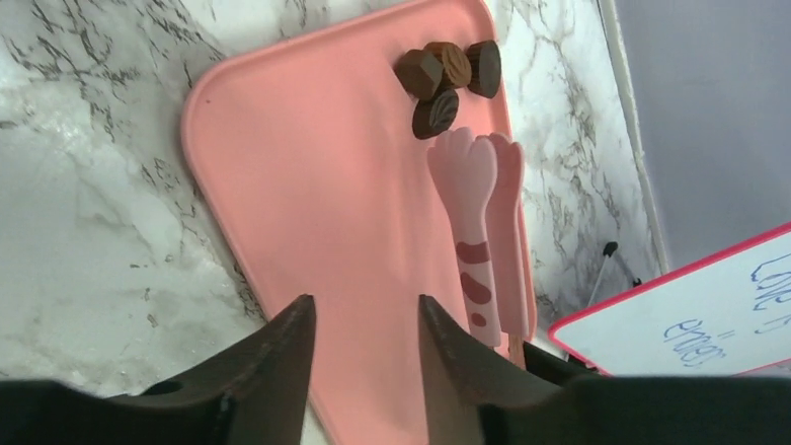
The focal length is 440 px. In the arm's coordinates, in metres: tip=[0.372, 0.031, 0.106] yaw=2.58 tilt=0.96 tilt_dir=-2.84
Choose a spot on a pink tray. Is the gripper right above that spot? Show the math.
Pink tray: at (303, 147)
Going straight down, the gripper lands at: (248, 261)
Gap right in the picture ≈ 0.033 m
Gap up in the picture ≈ 0.054 m
Picture right, in the arm's axes = (cos(yaw), sin(yaw)) = (cos(2.58), sin(2.58)) = (-0.846, 0.533)
Picture up, in the arm's axes = (-sin(yaw), cos(yaw)) = (-0.533, -0.846)
Move = gap right × picture right + gap up × picture up = 0.033 × (-0.846, 0.533) + 0.054 × (-0.533, -0.846) = (-0.057, -0.028) m
Goal = tip + move = (0.372, 0.031) + (-0.057, -0.028) = (0.315, 0.003) m
Distance to move = √((-0.057)² + (-0.028)²) = 0.064 m
Lined up (within 0.02 m)? 0.064 ≥ 0.02, so no
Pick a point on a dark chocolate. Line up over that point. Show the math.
Dark chocolate: at (434, 114)
Going straight down, the gripper lands at: (248, 261)
Gap right in the picture ≈ 0.113 m
Gap up in the picture ≈ 0.074 m
Picture right, in the arm's axes = (cos(yaw), sin(yaw)) = (cos(2.58), sin(2.58)) = (-0.846, 0.533)
Picture up, in the arm's axes = (-sin(yaw), cos(yaw)) = (-0.533, -0.846)
Move = gap right × picture right + gap up × picture up = 0.113 × (-0.846, 0.533) + 0.074 × (-0.533, -0.846) = (-0.135, -0.002) m
Goal = tip + move = (0.372, 0.031) + (-0.135, -0.002) = (0.237, 0.029) m
Distance to move = √((-0.135)² + (-0.002)²) = 0.135 m
Lined up before moving (within 0.02 m)? 0.135 ≥ 0.02, so no
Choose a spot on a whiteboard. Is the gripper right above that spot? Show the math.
Whiteboard: at (715, 319)
Going straight down, the gripper lands at: (248, 261)
Gap right in the picture ≈ 0.432 m
Gap up in the picture ≈ -0.109 m
Picture right, in the arm's axes = (cos(yaw), sin(yaw)) = (cos(2.58), sin(2.58)) = (-0.846, 0.533)
Picture up, in the arm's axes = (-sin(yaw), cos(yaw)) = (-0.533, -0.846)
Move = gap right × picture right + gap up × picture up = 0.432 × (-0.846, 0.533) + (-0.109) × (-0.533, -0.846) = (-0.307, 0.322) m
Goal = tip + move = (0.372, 0.031) + (-0.307, 0.322) = (0.065, 0.353) m
Distance to move = √((-0.307)² + 0.322²) = 0.445 m
Lined up (within 0.02 m)? 0.445 ≥ 0.02, so no
